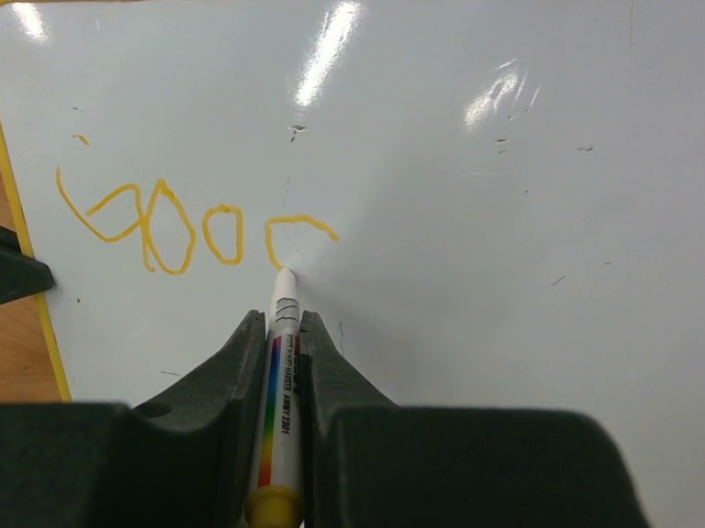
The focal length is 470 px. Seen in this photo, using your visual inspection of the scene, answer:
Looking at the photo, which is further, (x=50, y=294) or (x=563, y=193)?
(x=50, y=294)

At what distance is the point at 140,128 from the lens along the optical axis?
0.581 ft

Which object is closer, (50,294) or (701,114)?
(701,114)

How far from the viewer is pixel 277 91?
0.540 ft

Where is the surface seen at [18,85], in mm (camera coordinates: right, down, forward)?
(-134, -72, 175)

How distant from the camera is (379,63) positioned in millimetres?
157

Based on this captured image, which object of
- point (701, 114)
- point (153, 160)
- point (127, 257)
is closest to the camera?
point (701, 114)

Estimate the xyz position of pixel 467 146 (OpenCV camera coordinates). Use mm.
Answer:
(38, -40, 164)

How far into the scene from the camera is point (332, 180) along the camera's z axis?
0.17 meters

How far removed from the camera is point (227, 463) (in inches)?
2.69

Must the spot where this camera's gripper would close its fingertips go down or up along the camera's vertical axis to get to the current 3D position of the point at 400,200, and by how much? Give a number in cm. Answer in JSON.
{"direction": "up", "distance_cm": 4.2}

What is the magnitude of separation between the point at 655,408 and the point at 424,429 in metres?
0.20

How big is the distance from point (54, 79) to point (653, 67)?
0.21 meters

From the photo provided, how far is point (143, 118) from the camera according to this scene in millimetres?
175

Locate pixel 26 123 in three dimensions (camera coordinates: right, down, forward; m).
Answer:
(-0.135, -0.058, 0.182)

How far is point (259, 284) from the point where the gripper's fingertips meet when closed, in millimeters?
55

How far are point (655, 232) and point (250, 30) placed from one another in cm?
15.1

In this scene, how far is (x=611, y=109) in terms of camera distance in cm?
15.3

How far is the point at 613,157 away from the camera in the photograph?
15.8 centimetres

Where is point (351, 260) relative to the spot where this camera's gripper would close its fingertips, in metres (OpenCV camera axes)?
(0.020, -0.020, 0.039)

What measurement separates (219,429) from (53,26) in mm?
176

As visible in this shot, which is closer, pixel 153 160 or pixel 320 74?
pixel 320 74

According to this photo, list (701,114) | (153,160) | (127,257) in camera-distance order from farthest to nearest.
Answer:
(127,257), (153,160), (701,114)

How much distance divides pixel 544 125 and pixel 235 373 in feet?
0.41

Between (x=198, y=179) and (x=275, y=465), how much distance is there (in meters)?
0.13

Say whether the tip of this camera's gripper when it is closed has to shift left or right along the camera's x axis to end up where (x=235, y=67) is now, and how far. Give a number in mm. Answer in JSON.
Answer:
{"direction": "left", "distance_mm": 21}

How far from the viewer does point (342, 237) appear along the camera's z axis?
18.4 centimetres
